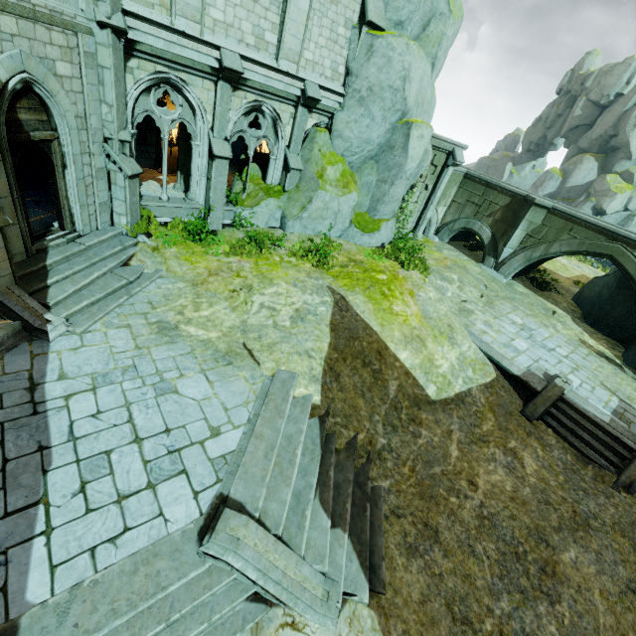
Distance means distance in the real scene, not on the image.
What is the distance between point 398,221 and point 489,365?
8.06m

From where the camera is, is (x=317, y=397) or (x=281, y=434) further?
(x=317, y=397)

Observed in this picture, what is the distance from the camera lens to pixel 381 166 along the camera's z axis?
1419 cm

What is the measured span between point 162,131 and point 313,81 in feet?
18.9

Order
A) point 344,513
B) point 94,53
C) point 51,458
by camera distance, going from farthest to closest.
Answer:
point 94,53
point 344,513
point 51,458

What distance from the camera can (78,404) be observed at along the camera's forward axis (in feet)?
20.4

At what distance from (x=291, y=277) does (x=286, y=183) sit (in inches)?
188

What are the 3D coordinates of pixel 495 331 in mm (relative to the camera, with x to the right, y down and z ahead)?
(7944, 601, 14242)

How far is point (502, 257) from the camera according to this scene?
67.1 ft

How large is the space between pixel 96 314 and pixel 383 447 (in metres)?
8.18

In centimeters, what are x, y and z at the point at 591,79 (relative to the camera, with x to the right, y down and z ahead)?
(3861, -3370, 4484)

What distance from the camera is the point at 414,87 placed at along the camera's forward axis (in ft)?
42.4

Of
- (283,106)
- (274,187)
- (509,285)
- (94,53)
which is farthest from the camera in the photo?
(509,285)

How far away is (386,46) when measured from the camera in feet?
38.5

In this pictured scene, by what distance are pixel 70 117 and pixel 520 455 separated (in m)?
15.6

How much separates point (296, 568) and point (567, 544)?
23.5ft

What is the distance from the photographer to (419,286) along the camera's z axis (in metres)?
13.7

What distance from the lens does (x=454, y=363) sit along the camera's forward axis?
11.7 meters

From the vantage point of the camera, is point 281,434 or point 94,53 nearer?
point 281,434

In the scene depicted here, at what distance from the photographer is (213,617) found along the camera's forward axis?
14.9 feet

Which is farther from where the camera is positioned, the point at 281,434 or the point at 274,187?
the point at 274,187

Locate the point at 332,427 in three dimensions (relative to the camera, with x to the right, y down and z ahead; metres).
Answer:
(0.36, 2.75, 7.95)

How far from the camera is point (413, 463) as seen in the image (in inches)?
332
